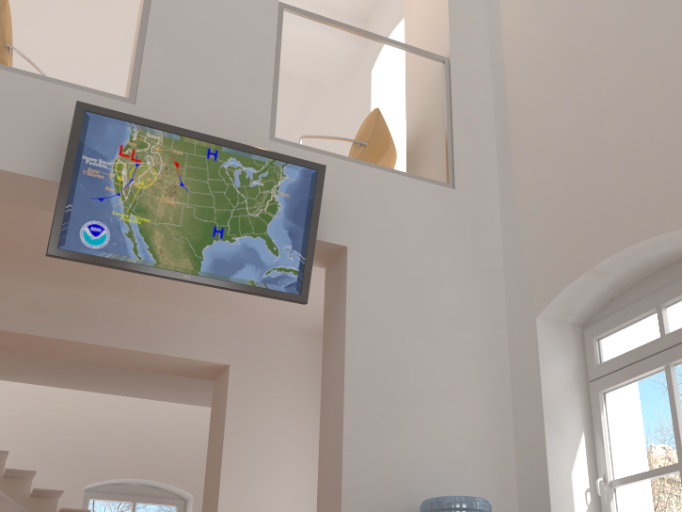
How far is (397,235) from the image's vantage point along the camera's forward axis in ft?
17.1

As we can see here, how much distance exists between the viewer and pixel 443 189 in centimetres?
552

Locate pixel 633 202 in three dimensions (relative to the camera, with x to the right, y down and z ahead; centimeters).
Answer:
(155, -28, 438)

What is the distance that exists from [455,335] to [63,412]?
667 centimetres

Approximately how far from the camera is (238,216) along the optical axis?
461 cm

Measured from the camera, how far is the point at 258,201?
467 centimetres

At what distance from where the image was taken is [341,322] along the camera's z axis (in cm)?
486

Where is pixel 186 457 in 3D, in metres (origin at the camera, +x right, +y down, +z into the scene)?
(-1.95, 2.55, 10.55)

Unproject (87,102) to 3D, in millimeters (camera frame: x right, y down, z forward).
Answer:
(-1400, -850, 4712)

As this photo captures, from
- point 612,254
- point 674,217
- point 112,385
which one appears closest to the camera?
point 674,217

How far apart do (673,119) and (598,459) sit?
1937 millimetres

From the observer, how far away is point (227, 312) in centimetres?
705

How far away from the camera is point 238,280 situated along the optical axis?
15.0 feet

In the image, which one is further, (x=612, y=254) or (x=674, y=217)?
(x=612, y=254)

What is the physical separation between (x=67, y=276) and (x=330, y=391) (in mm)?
2703

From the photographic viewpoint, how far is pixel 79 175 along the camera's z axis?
4.32m

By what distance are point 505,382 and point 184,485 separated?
643 cm

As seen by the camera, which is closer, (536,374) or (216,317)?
(536,374)

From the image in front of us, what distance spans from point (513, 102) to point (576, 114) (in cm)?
80

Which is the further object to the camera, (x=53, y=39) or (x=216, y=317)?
(x=216, y=317)

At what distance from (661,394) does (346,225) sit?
340 cm

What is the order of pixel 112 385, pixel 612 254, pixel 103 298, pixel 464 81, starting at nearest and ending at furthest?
pixel 612 254 → pixel 464 81 → pixel 103 298 → pixel 112 385

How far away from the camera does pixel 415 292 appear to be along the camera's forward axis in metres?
5.09
